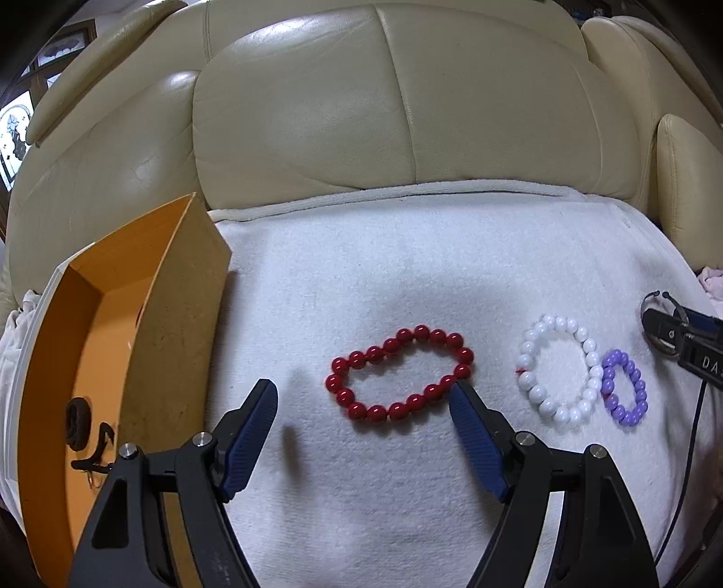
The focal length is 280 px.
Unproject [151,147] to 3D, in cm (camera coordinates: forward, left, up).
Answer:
(23.1, 26.9, 20.9)

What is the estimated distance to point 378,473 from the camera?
0.355 ft

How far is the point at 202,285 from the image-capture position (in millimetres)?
150

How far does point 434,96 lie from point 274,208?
0.631 ft

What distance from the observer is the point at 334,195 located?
0.246 meters

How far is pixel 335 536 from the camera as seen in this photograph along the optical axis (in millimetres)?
92

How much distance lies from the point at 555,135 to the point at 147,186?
49.3 cm

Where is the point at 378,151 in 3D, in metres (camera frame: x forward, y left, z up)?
(0.225, -0.016, 0.146)

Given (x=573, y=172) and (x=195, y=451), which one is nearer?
(x=195, y=451)

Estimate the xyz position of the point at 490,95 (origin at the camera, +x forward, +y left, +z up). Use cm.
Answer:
(19.5, -13.0, 21.7)

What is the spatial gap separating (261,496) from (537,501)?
4.58 inches

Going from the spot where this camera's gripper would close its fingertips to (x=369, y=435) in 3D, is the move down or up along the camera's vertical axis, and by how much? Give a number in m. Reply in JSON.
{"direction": "down", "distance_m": 0.023}

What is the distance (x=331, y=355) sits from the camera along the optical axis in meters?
0.147

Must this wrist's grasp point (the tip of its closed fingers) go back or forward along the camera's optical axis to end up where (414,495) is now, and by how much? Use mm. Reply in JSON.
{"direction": "back", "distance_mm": 30}

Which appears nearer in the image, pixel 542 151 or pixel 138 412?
pixel 138 412

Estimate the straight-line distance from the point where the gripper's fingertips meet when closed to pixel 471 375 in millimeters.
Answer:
56

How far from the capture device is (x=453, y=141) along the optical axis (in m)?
0.218

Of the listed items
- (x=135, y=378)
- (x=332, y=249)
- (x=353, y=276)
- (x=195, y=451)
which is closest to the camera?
(x=195, y=451)

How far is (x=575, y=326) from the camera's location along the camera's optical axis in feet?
0.435

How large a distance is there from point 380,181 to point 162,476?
0.264 meters

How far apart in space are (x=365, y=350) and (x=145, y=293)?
7.78 inches

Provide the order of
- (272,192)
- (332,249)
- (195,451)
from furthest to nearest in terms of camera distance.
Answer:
(272,192) > (332,249) > (195,451)

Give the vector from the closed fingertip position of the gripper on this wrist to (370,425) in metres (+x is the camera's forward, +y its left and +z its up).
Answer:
(-0.009, -0.005, -0.019)

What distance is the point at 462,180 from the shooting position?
24.0 centimetres

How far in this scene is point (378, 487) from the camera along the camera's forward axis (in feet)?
0.342

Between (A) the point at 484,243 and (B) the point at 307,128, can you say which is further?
(B) the point at 307,128

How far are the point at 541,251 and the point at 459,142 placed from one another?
129 mm
